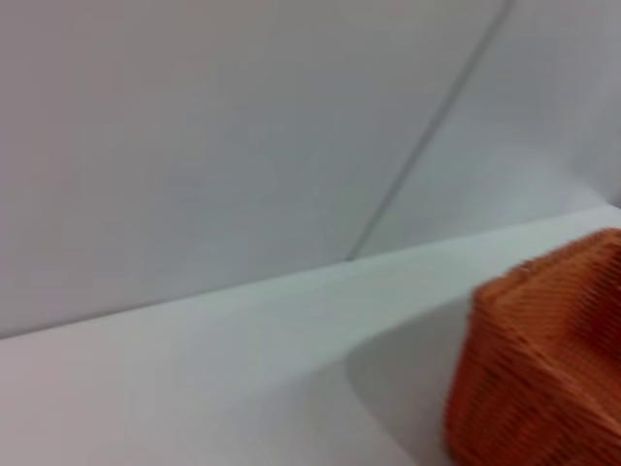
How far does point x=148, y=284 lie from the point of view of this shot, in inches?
The depth is 13.0 inches.
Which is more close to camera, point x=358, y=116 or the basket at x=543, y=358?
Going with the basket at x=543, y=358.
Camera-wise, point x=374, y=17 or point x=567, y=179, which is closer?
The nearer one is point x=374, y=17.
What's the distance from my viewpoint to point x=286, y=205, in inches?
Somewhere near 14.2 inches.
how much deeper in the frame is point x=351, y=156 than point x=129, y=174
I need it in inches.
Roughly 4.0 inches farther from the camera.
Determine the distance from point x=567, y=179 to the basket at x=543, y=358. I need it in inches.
Close to 17.4 inches.
